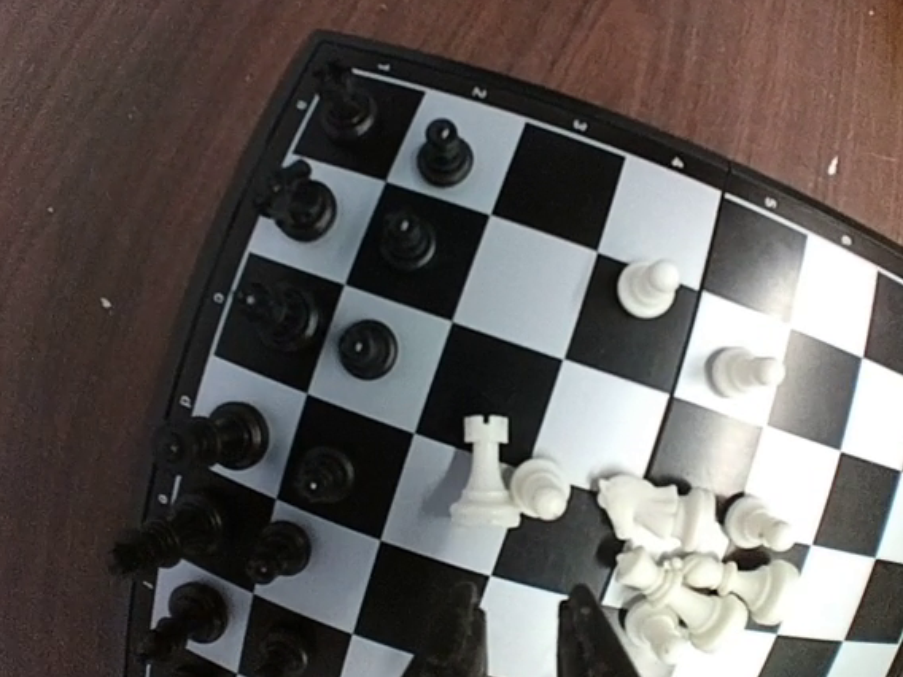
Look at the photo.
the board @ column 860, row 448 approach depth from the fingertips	57 mm.
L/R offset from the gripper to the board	Right by 111 mm.
